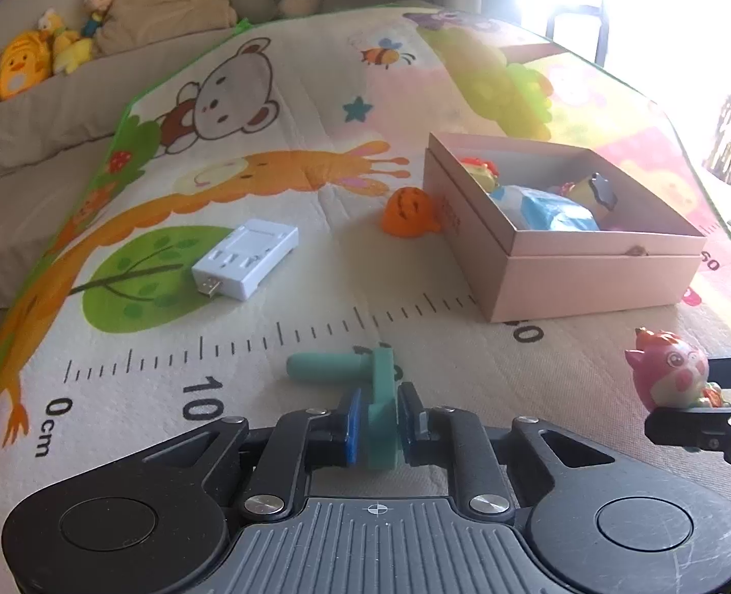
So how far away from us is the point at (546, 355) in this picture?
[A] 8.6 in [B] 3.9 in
[A]
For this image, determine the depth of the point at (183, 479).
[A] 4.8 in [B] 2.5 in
[B]
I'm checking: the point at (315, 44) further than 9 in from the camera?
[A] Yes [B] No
[A]
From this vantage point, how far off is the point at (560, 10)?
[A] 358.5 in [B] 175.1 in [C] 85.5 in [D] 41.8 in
[C]
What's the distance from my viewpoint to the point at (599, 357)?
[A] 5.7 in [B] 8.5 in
[B]
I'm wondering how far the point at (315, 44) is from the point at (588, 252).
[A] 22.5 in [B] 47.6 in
[A]
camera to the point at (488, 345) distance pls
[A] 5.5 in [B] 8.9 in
[B]
